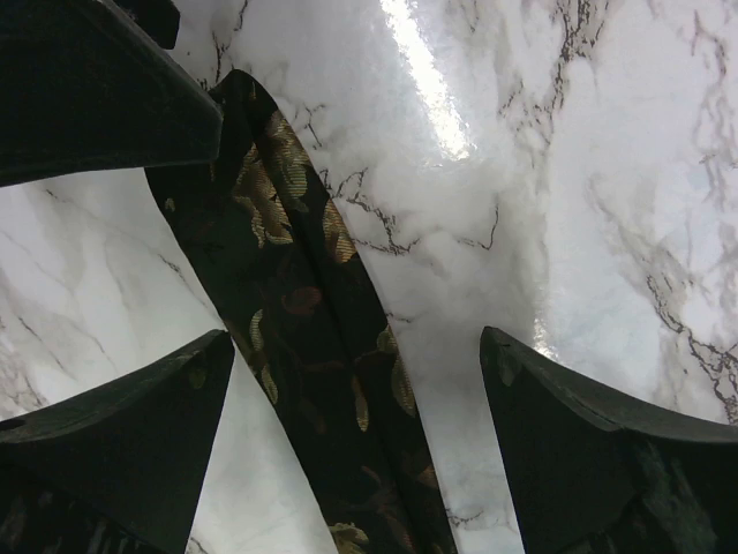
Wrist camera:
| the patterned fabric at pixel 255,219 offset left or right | Left: 30 mm |
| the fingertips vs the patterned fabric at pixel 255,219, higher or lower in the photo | Lower |
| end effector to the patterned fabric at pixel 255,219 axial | 24 mm |
